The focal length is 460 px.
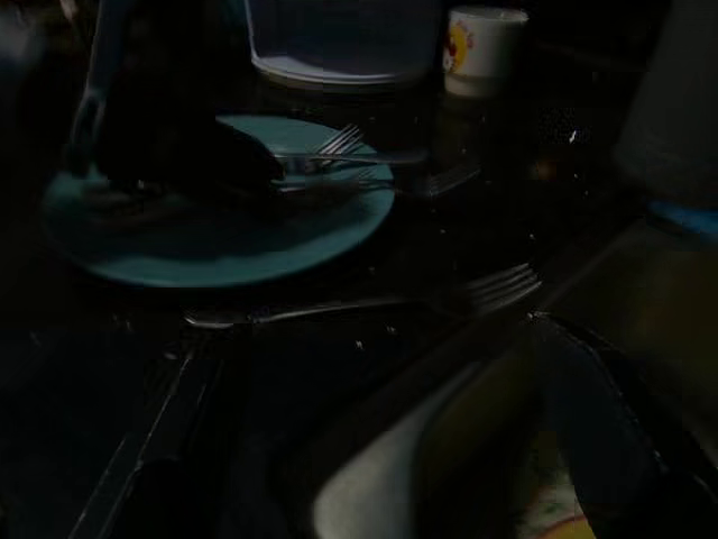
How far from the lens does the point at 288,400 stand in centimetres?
19.3

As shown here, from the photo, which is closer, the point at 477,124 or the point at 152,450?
the point at 152,450

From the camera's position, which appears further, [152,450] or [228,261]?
[228,261]

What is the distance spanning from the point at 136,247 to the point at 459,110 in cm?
35.4

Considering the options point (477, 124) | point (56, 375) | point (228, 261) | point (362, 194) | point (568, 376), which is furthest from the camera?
point (477, 124)

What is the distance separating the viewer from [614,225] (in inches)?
13.37

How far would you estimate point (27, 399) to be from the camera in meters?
0.185

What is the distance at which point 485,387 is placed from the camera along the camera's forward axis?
253 mm

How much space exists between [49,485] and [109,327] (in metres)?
0.076

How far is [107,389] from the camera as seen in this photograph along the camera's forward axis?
191 mm

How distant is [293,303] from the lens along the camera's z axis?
0.230 metres

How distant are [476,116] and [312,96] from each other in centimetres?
17.9

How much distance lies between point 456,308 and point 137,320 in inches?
6.33

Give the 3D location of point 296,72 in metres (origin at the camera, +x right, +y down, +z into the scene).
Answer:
(-0.069, -0.212, 0.505)

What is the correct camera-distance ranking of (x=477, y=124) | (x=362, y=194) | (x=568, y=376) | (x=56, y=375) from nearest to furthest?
(x=568, y=376), (x=56, y=375), (x=362, y=194), (x=477, y=124)

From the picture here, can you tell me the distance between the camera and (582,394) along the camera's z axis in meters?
0.084

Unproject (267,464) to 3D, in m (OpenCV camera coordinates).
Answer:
(-0.035, 0.078, 0.171)

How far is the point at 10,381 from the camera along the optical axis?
19.1cm

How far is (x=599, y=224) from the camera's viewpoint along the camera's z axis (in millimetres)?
327

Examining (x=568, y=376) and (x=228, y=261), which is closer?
(x=568, y=376)

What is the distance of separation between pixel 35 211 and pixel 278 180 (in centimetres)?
15.5

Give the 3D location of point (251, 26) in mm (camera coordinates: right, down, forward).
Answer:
(-123, -271, 519)

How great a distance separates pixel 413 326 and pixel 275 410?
7.9 cm
